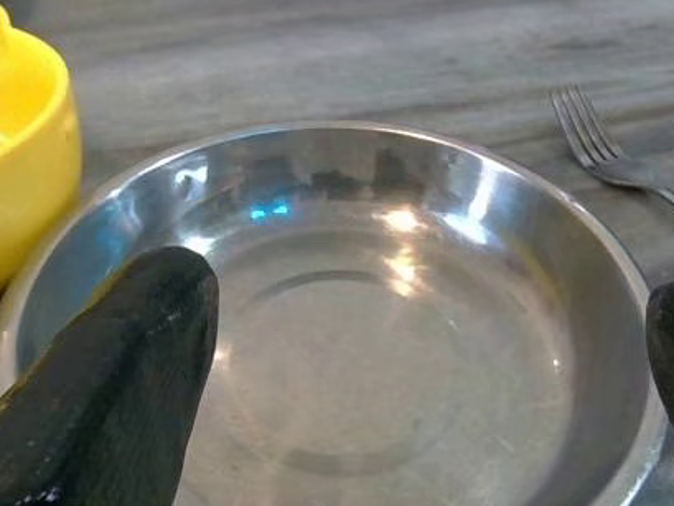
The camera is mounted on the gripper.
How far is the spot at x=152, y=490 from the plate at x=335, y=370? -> 12.1 cm
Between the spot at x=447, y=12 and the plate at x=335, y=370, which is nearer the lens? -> the plate at x=335, y=370
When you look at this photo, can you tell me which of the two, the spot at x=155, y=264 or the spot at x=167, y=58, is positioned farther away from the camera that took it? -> the spot at x=167, y=58
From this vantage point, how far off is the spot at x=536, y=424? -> 17.8 cm
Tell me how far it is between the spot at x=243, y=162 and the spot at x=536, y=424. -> 12.4 cm
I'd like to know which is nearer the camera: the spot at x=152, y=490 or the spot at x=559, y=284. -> the spot at x=152, y=490
